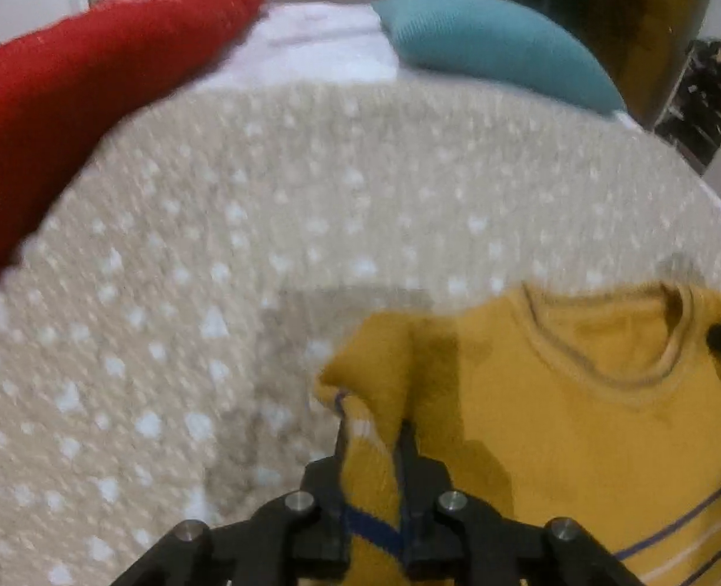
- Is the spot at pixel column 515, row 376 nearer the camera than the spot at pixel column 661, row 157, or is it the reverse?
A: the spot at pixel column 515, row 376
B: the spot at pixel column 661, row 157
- A
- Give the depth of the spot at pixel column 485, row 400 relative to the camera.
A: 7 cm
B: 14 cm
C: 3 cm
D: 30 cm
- B
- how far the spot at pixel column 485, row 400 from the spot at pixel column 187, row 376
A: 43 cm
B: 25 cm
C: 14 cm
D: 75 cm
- C
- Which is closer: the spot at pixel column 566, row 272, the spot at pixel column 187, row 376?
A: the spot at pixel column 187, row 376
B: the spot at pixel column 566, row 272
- A
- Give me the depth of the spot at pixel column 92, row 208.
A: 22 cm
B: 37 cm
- A
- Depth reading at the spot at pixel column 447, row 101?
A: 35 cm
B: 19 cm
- A
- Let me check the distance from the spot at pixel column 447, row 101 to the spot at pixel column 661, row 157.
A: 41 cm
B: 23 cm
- A
